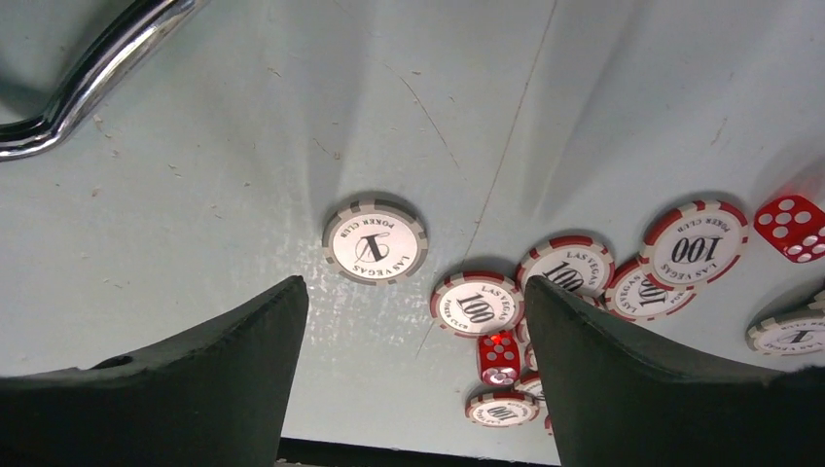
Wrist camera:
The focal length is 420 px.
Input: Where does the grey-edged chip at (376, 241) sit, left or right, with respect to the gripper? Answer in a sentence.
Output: It's left for the grey-edged chip at (376, 241).
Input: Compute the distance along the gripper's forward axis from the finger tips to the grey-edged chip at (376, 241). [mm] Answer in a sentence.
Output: It's 17 mm.
